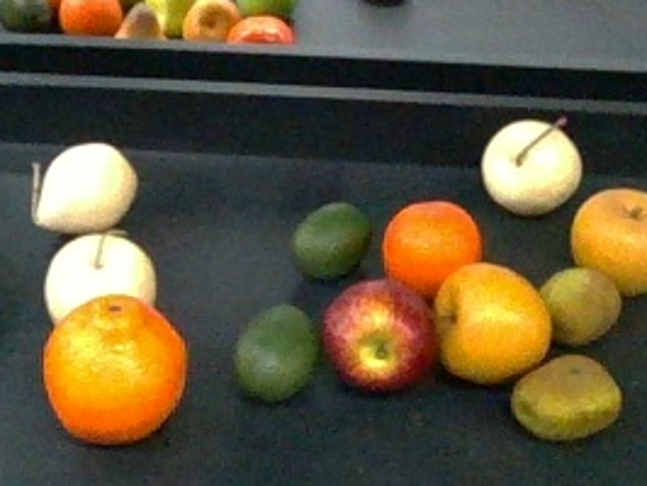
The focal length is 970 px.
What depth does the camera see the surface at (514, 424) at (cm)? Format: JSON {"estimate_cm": 70.2}
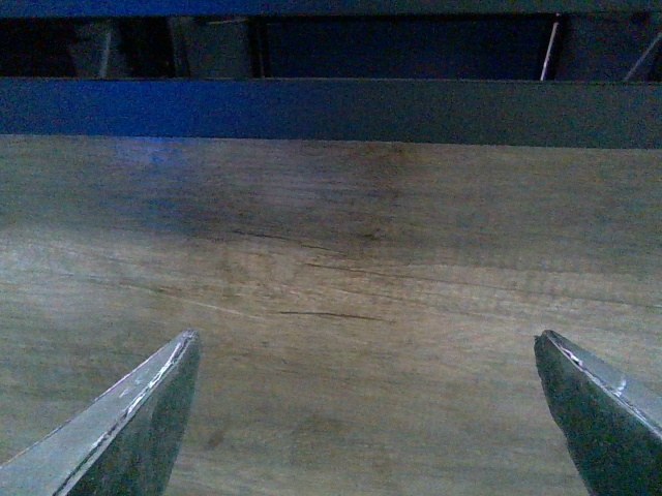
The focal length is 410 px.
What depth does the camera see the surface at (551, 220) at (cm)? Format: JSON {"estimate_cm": 23.0}
